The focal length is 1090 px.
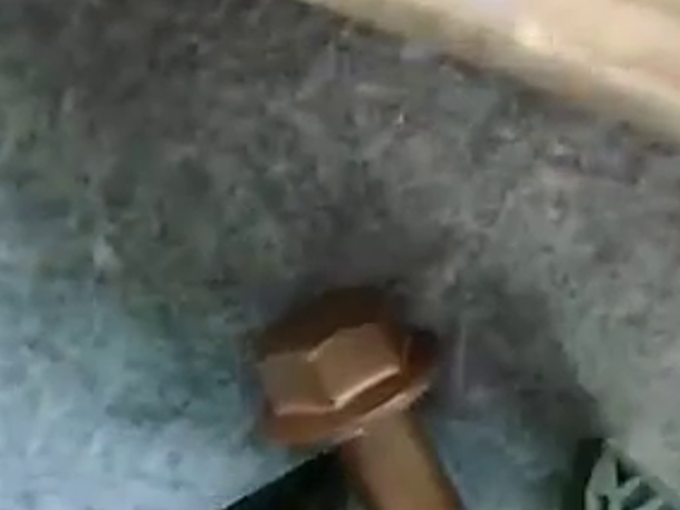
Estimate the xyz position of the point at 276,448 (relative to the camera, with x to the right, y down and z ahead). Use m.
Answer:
(-0.007, 0.021, 0.117)

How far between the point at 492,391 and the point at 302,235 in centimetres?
2.6

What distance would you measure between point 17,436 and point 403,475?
40 mm

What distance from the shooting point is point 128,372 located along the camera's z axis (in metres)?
0.113

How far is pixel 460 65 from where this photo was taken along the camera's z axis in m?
0.109

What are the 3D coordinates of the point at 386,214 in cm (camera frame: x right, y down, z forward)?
(0.5, -0.4, 11.0)

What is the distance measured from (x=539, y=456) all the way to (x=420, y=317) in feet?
0.069

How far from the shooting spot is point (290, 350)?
0.358 feet

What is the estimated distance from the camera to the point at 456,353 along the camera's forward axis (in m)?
0.114

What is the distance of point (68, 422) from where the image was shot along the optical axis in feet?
0.373

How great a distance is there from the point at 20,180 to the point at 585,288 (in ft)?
0.192

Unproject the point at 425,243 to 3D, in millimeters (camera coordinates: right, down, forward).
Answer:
(9, -1, 111)

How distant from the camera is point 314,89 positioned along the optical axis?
0.107 meters

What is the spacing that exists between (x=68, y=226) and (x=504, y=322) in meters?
0.046

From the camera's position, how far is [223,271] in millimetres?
111

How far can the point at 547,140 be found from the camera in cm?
11.0

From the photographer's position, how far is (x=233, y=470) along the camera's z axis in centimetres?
11.6
